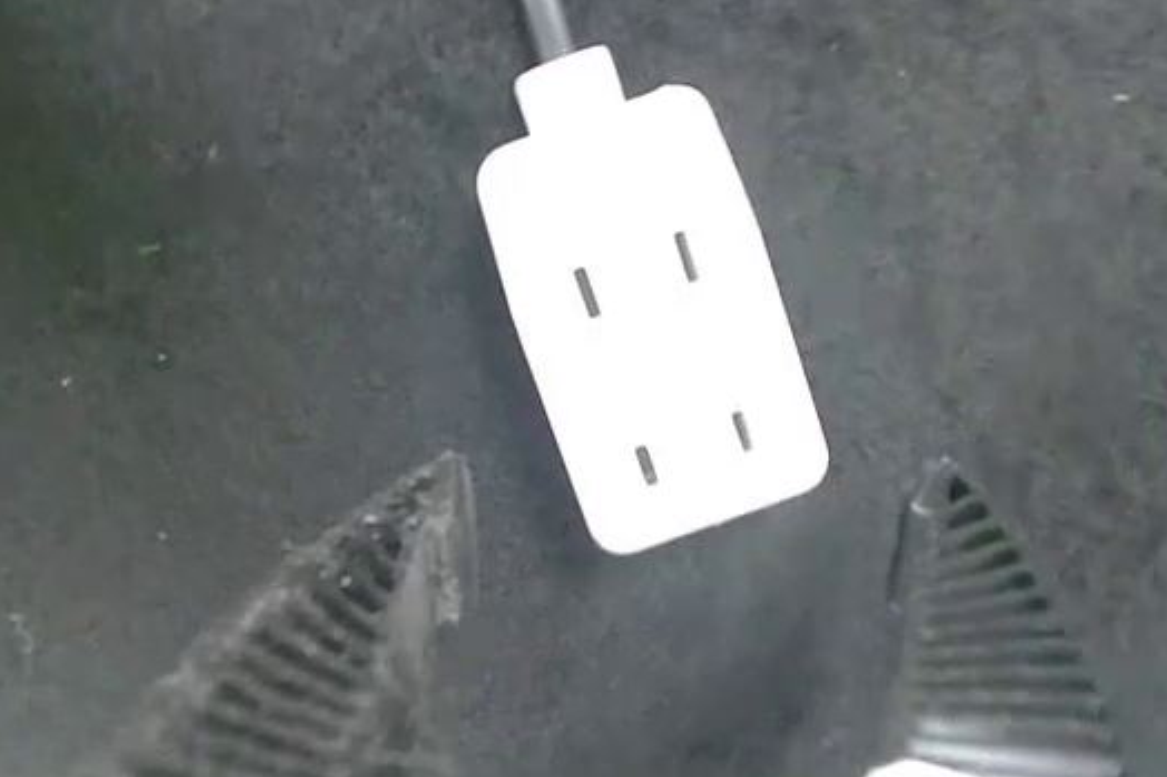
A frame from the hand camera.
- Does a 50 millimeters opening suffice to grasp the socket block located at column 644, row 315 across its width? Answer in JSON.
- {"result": true}
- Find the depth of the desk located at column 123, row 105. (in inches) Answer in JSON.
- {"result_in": 5.0}
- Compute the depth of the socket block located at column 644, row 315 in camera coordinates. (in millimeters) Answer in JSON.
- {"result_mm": 120}
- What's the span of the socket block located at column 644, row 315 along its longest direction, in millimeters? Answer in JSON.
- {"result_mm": 59}
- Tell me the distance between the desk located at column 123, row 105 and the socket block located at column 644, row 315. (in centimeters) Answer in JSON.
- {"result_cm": 7.0}
